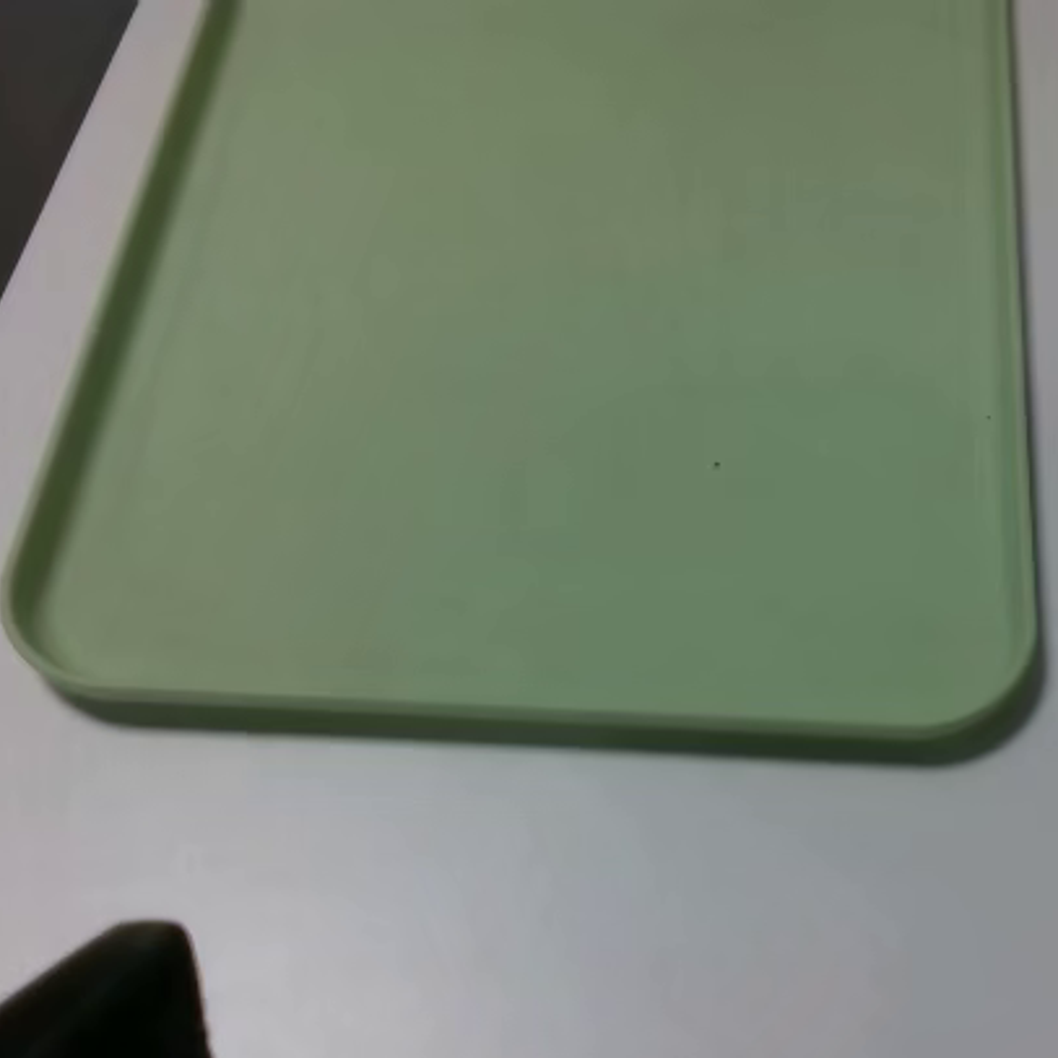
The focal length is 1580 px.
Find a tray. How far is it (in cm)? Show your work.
Location: (552, 370)
Endpoints: (76, 375), (1020, 375)
Size in pixels = 1020 − 76 = 944 px
Actual size ≈ 26.8 cm
Distance = focal length × actual size ÷ size in pixels = 1580 × 26.8 ÷ 944 = 44.9 cm
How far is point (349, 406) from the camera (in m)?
0.454
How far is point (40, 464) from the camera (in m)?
0.433
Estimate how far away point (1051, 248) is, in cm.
48.9
